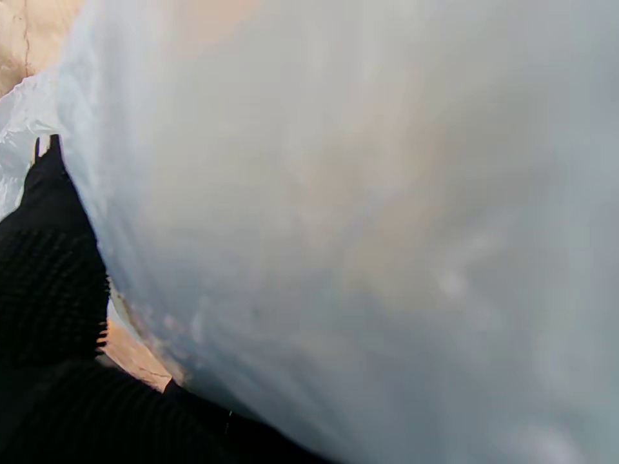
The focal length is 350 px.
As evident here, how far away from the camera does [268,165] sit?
0.082 metres

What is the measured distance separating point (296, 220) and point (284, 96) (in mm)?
29

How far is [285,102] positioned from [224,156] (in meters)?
0.019

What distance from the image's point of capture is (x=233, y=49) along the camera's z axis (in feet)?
0.269

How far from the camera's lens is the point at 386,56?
82mm

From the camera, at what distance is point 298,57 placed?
83 mm

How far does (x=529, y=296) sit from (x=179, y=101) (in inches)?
3.46

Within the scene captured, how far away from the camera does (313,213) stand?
0.270 ft

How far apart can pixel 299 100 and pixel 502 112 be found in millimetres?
43

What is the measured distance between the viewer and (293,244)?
0.267ft

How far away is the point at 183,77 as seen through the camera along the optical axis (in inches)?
3.19

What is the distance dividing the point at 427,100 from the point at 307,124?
2.7 cm

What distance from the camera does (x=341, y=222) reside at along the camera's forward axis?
8.3cm

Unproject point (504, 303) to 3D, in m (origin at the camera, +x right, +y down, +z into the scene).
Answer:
(0.041, 0.015, 0.079)

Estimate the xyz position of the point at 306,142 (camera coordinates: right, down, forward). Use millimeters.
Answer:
(-1, -21, 83)

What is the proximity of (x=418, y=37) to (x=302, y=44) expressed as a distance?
0.025m

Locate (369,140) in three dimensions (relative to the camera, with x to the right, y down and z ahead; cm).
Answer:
(1.3, -2.1, 8.3)

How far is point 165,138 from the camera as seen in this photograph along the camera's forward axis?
0.262ft
